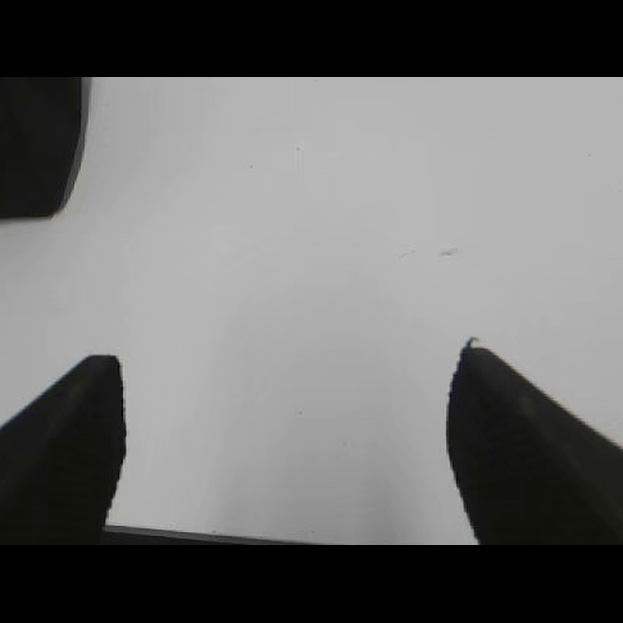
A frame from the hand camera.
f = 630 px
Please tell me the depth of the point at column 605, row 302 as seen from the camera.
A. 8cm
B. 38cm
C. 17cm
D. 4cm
B
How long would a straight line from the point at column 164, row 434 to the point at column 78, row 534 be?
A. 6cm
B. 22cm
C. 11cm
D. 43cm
B
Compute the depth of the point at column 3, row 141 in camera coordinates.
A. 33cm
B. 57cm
A
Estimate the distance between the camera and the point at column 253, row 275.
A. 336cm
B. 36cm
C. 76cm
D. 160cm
B
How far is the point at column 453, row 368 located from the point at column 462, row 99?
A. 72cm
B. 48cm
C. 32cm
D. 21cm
D
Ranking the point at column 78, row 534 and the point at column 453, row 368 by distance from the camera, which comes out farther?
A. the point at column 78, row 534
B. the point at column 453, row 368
B
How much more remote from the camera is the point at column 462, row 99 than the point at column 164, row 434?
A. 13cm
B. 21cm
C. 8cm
A
